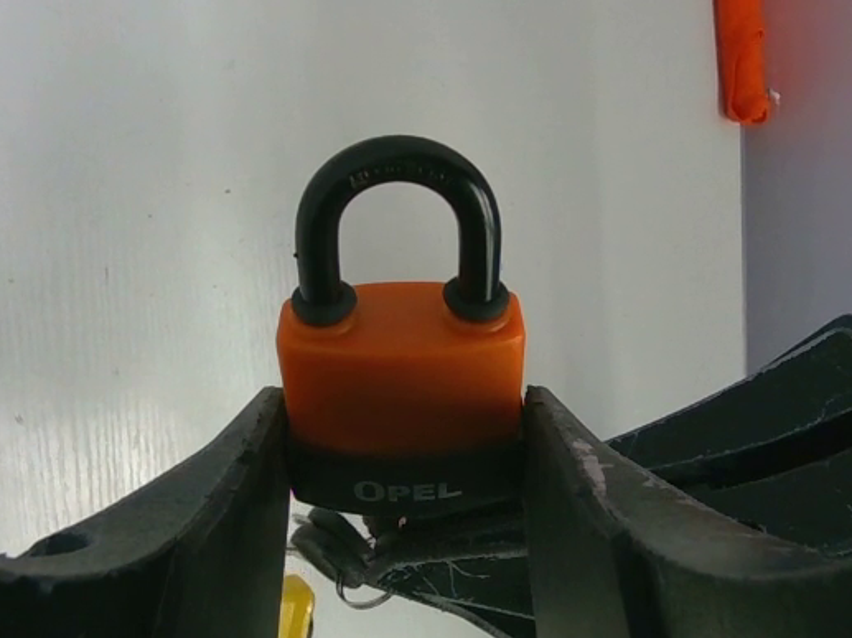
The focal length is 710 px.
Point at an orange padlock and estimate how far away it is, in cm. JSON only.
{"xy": [401, 351], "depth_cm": 11.4}
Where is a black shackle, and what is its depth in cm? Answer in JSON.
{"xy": [386, 160], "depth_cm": 10.1}
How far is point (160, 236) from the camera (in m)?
0.33
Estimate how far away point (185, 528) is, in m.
0.08
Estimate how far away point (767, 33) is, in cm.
76.6
